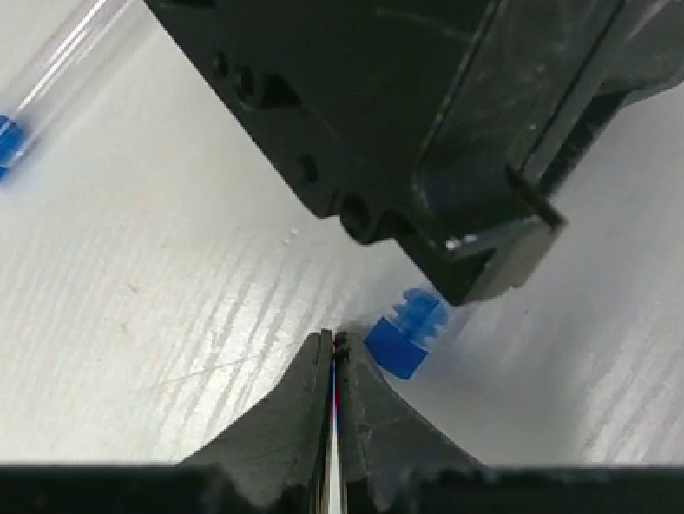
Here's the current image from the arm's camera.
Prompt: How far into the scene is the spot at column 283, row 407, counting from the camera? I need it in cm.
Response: 9.9 cm

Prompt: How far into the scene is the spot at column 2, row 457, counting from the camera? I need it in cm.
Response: 17.4 cm

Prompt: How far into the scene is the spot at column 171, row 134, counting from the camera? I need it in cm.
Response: 16.6 cm

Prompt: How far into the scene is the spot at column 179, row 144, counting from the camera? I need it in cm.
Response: 16.5 cm

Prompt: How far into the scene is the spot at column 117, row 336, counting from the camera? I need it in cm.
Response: 16.7 cm

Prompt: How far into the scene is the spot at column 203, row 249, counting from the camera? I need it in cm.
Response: 16.3 cm

